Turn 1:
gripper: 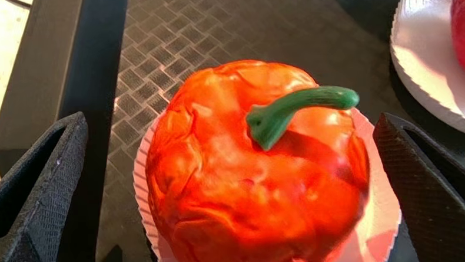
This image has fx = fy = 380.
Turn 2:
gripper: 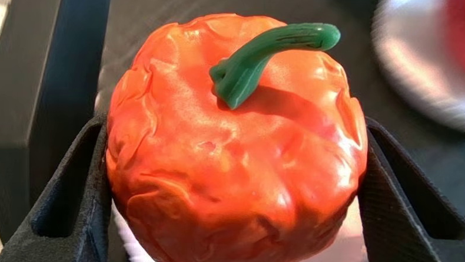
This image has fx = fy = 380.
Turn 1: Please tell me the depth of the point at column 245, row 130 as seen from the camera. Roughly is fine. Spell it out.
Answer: one hundred nine millimetres
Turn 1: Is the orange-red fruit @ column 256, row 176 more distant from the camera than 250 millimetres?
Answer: no
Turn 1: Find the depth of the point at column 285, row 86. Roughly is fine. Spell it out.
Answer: one hundred eighteen millimetres
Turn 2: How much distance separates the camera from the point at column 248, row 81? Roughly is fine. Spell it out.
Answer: eighty-six millimetres
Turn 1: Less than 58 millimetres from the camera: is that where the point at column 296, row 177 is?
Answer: no
